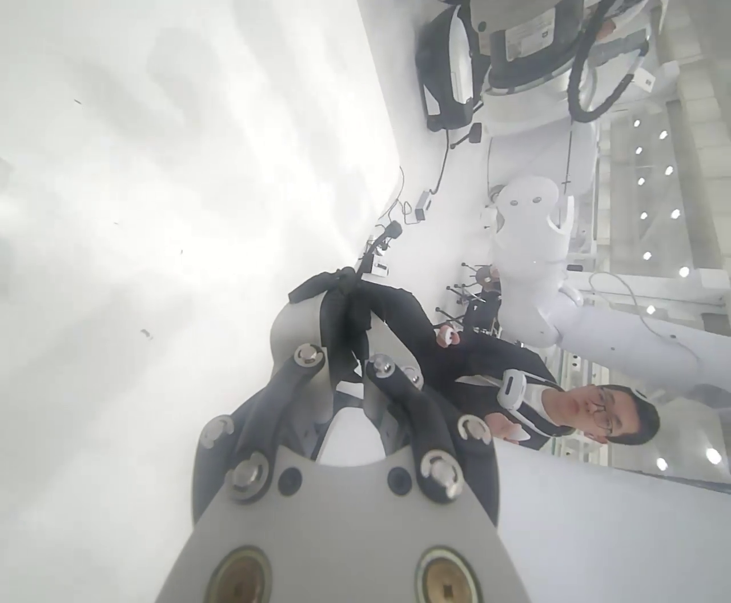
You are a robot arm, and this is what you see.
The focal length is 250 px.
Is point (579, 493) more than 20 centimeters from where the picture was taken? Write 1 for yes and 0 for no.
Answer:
1
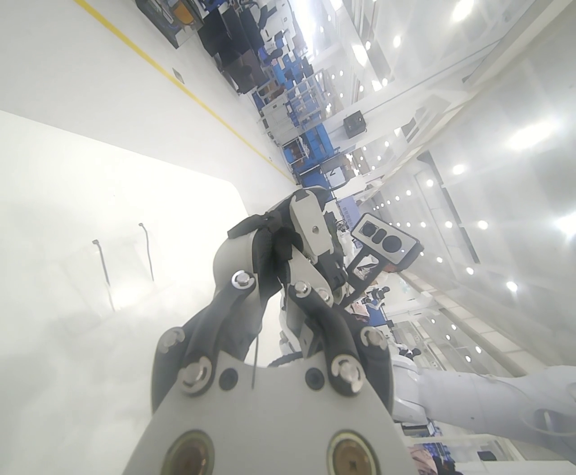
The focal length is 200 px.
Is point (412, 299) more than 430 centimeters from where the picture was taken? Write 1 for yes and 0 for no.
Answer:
1
